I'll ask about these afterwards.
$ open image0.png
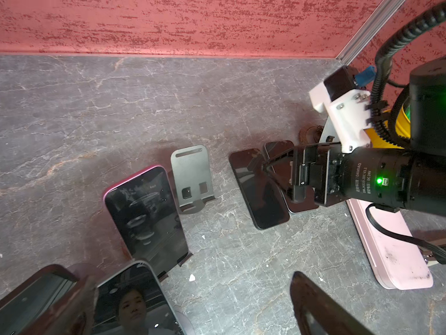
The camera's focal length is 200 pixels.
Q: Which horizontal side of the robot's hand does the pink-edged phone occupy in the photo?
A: left
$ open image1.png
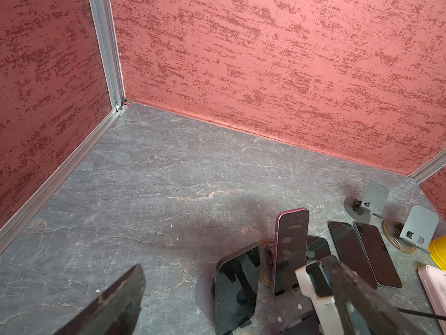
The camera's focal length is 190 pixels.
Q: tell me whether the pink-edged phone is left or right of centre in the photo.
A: right
